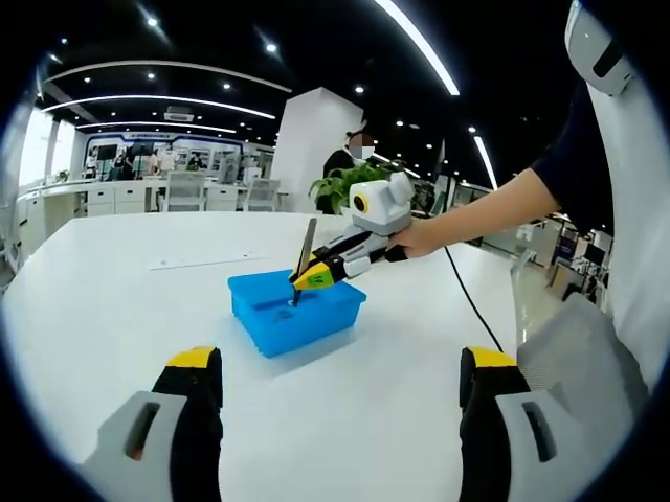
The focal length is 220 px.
Q: Say whether the spot at <471, 288> sits closer to the lens than the spot at <163, 277> does. Return JSON.
A: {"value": false}
Q: What distance is the spot at <187, 317> from the camera at? I need it in m. Return JSON.
A: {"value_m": 0.241}
Q: Tell me which of the spot at <469, 260> and the spot at <235, 251> is more distant from the lens. Return JSON.
A: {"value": "spot at <469, 260>"}
Q: At what distance from the camera does the spot at <405, 314> appear? I need it in m. Return JSON.
A: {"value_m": 0.385}
Q: How far from the camera would you say the spot at <209, 196> is? I need it in m. Return JSON.
A: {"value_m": 2.211}
Q: Estimate the real-world distance between the spot at <235, 251> and the spot at <209, 196>. I need it in m. Return JSON.
A: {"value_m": 2.212}
